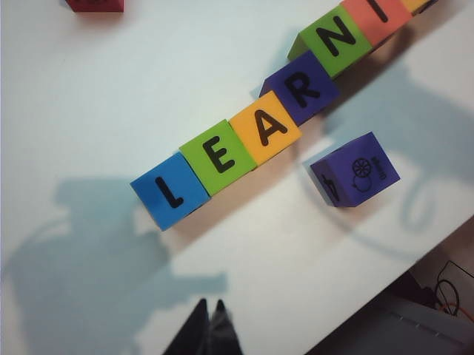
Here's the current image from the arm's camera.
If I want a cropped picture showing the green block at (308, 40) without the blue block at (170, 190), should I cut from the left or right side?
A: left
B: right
A
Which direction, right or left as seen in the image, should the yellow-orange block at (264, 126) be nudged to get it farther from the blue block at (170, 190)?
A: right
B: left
A
